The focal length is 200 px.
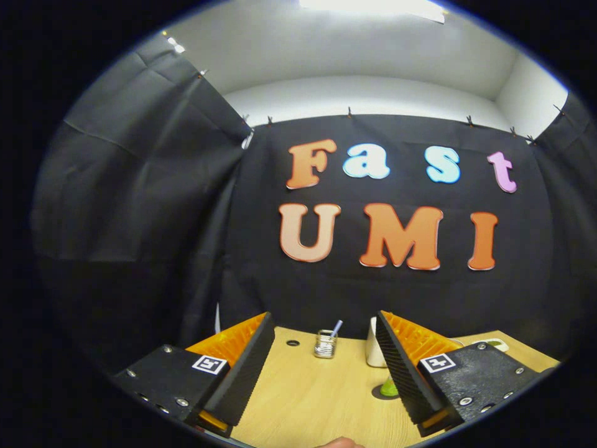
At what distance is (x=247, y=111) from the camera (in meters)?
1.565

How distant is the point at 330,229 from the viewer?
0.879m

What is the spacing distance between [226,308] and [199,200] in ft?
2.125

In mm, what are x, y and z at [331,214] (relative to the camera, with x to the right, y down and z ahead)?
(143, -50, 894)

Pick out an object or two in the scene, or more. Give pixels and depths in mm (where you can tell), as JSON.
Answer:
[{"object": "white cup", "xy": [373, 351], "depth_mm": 463}, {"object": "small mesh holder", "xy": [325, 344]}, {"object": "pale wooden worktop", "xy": [308, 398]}, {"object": "green bottle", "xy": [388, 388]}]

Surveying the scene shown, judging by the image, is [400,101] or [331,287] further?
[400,101]

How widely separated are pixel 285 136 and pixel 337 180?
1.722ft

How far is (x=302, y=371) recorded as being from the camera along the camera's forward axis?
463 millimetres

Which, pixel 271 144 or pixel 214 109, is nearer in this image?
pixel 214 109

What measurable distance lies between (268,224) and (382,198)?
21.88 inches

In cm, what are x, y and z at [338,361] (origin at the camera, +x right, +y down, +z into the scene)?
(11.2, 51.3, 51.2)

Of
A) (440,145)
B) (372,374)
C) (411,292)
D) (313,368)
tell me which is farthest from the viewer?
(440,145)

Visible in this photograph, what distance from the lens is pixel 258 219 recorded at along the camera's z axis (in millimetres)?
1037

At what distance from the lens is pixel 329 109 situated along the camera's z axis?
1.208m

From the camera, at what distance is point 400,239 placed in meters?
0.756

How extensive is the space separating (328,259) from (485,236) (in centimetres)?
75.1

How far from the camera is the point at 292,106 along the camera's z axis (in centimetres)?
135.8

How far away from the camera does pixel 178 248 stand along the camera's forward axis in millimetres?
787
